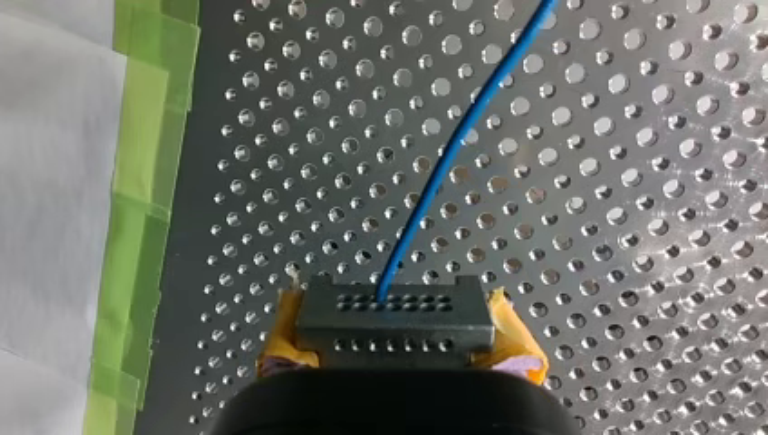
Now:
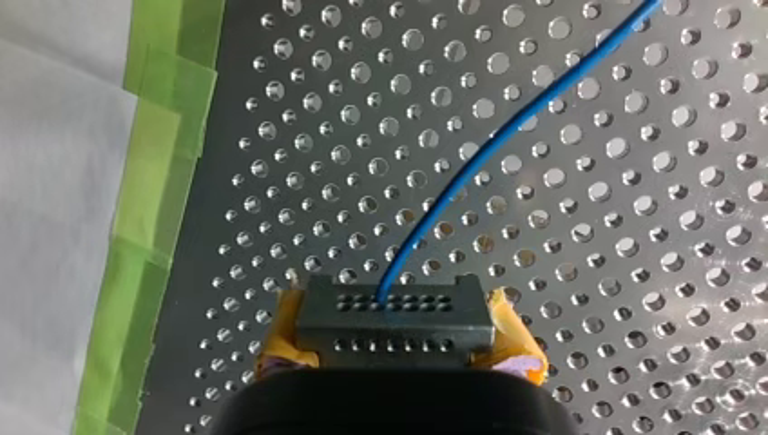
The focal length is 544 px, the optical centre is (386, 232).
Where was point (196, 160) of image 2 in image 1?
[186, 114]
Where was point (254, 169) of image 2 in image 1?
[242, 119]
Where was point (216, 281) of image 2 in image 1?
[214, 229]
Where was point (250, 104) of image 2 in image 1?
[234, 56]
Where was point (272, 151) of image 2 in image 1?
[257, 100]
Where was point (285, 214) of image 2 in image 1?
[274, 160]
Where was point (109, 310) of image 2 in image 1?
[115, 264]
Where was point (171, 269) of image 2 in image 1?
[170, 220]
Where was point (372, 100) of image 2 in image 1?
[347, 44]
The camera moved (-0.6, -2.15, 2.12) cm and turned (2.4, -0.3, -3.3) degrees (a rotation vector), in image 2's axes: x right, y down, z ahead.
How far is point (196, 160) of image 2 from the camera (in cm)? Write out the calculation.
In image 1: (186, 114)
Lens distortion: small
Corrected for the turn = (186, 114) rotated by (-2.4, 0.3, 3.3) degrees = (197, 127)
Shift in y = 127 - 160 = -33 px
Pixels from centre = 127 - 232 = -105 px
Depth = (focal length * move down - pixels from centre * move ahead) / shift = (544 * (-2.15) - (-105) * 2.12) / (-33) = (-1169.6 - (-222.6)) / (-33) = -947 / (-33) = 28.7 cm
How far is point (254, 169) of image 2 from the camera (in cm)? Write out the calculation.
In image 1: (242, 119)
Lens distortion: small
Corrected for the turn = (242, 119) rotated by (-2.4, 0.3, 3.3) degrees = (252, 135)
Shift in y = 135 - 169 = -34 px
Pixels from centre = 135 - 232 = -97 px
Depth = (focal length * move down - pixels from centre * move ahead) / shift = (544 * (-2.15) - (-97) * 2.12) / (-34) = (-1169.6 - (-205.64)) / (-34) = -963.96 / (-34) = 28.4 cm
